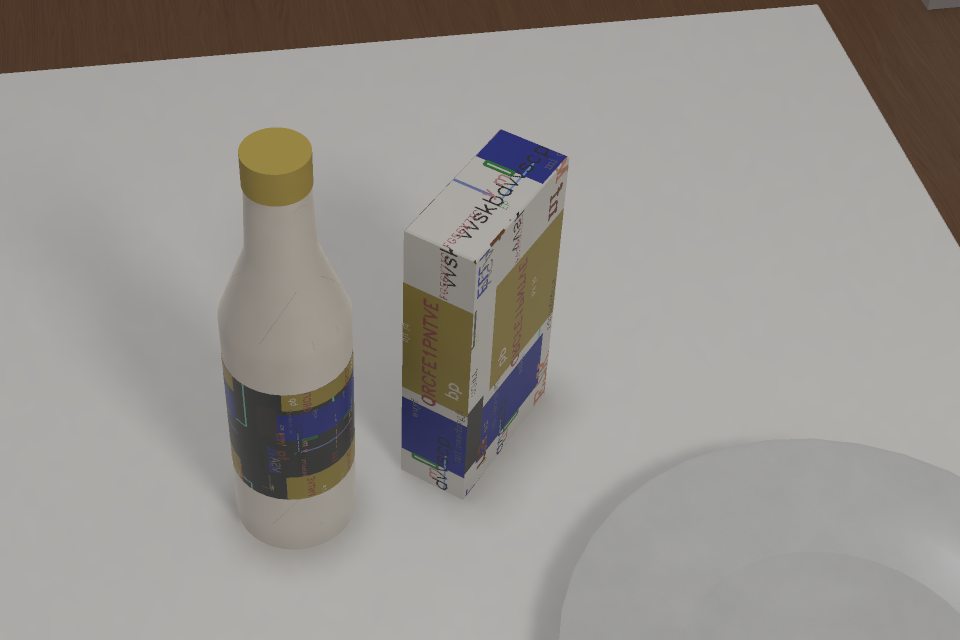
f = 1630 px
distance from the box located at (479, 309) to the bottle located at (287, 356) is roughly 91 mm
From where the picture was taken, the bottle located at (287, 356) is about 708 mm away.
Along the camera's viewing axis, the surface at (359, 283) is 939 mm out.
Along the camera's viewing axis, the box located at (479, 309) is 739 mm out.
